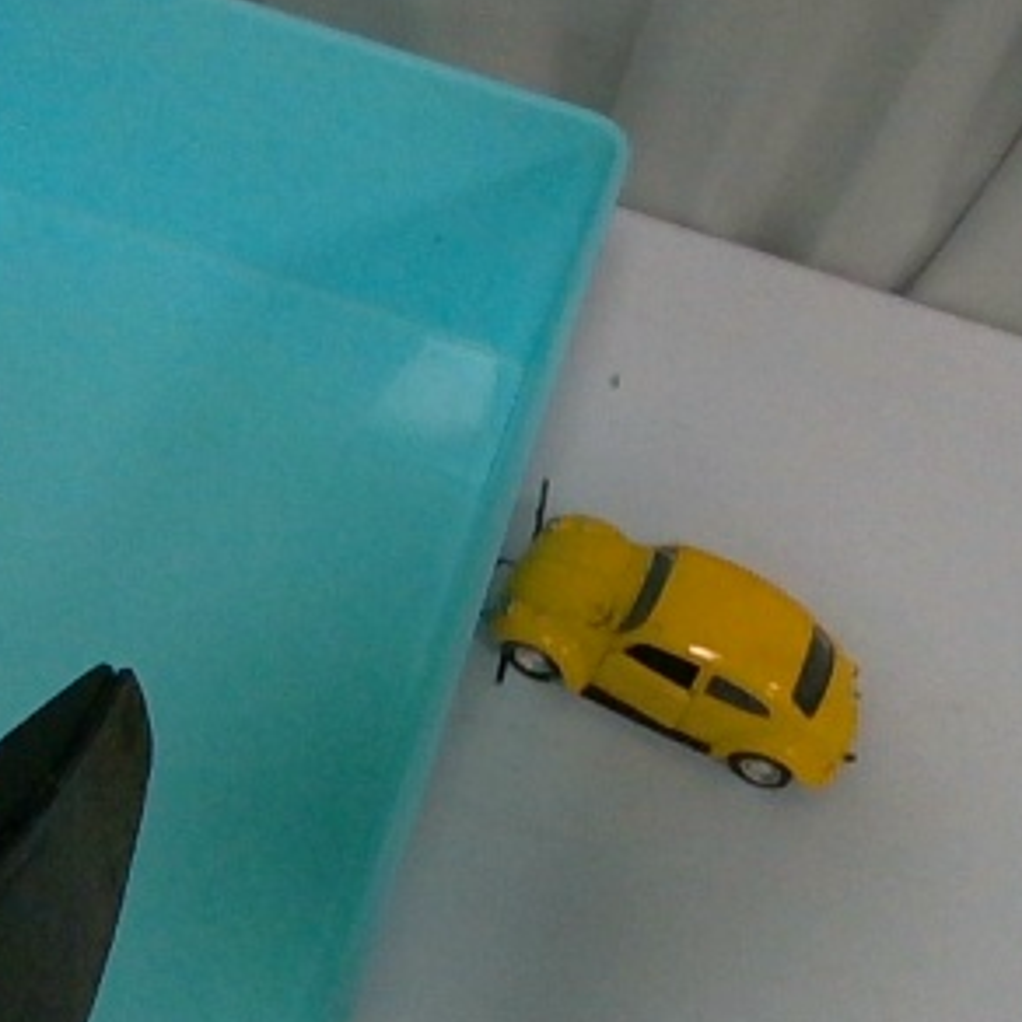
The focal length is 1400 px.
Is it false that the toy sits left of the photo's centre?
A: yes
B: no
A
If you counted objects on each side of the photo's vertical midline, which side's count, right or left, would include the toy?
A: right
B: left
A
